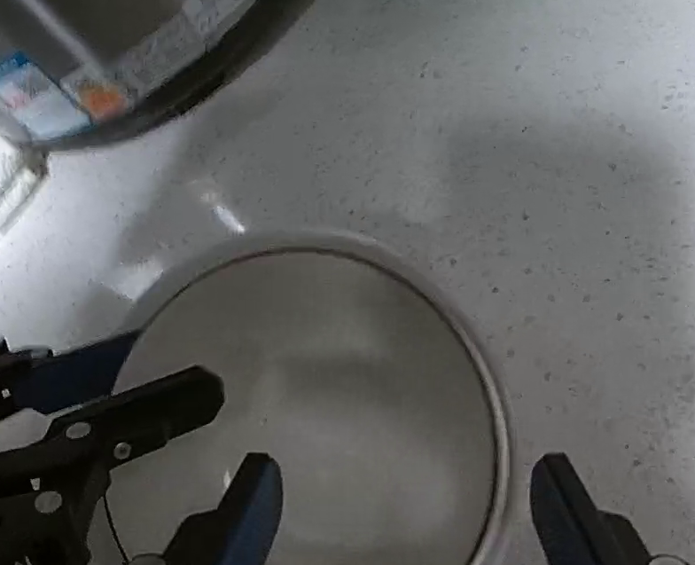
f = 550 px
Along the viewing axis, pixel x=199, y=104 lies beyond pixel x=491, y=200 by 6.1 centimeters.
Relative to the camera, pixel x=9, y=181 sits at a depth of 26.8 centimeters.
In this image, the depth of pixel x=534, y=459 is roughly 16.9 centimeters.
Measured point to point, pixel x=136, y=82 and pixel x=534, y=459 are 22.4 centimeters apart.
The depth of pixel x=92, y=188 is 26.9 centimeters.
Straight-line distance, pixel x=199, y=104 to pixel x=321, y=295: 14.8 centimeters.
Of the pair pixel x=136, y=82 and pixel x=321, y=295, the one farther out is pixel x=136, y=82.
